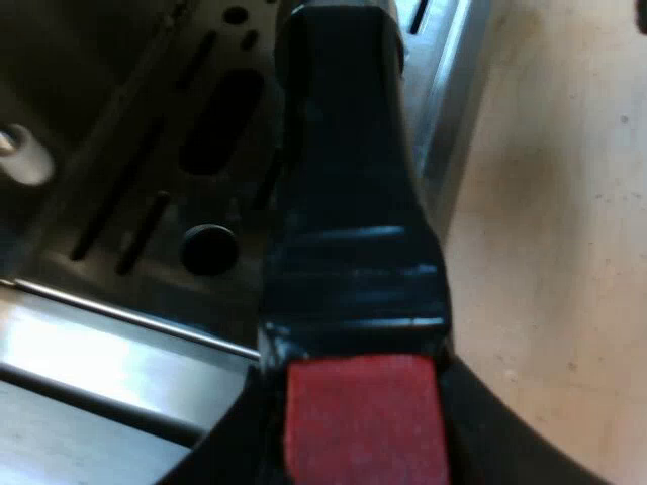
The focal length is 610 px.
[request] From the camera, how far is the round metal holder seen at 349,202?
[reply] The depth is 9.4 centimeters.
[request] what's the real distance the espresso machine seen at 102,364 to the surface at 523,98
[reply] Roughly 24.1 centimeters in a straight line.
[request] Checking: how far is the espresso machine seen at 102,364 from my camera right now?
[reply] Roughly 18.1 centimeters from the viewpoint.
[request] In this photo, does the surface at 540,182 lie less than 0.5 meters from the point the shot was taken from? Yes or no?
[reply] Yes
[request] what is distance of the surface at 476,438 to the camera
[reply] Maybe 8.2 centimeters.
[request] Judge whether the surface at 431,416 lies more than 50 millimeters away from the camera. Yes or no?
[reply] Yes
